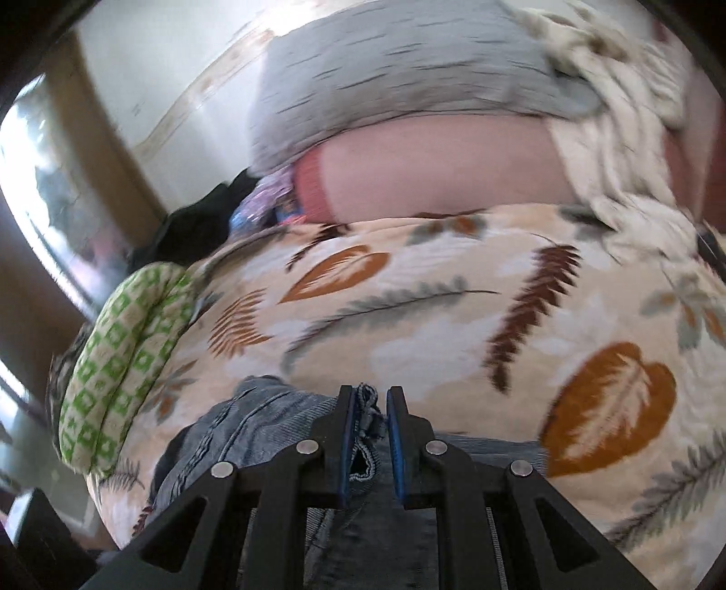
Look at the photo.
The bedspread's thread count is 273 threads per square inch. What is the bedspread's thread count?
273 threads per square inch
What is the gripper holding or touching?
The gripper appears to be pinching a bunched-up part of a dark grey-blue garment.
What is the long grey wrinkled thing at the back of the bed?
It looks like a pillow.
Estimate how far from the lens the pants located at (x=254, y=422) is. Report lengths in cm. Format: JSON
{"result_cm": 16.2}
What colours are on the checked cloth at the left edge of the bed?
Green and white
